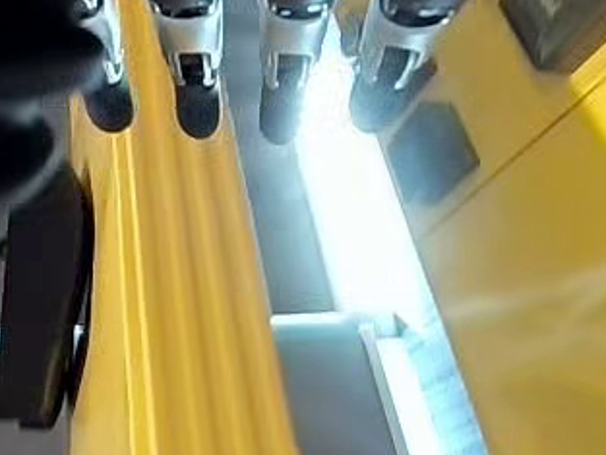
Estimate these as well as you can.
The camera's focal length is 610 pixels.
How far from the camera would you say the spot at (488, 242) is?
Close to 77.0 cm.
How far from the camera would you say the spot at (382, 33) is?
Close to 15.4 cm.
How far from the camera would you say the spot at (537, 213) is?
Close to 71.2 cm.
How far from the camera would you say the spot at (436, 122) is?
Close to 81.8 cm.
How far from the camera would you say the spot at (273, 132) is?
Close to 16.5 cm.
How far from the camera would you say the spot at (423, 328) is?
Close to 112.7 cm.
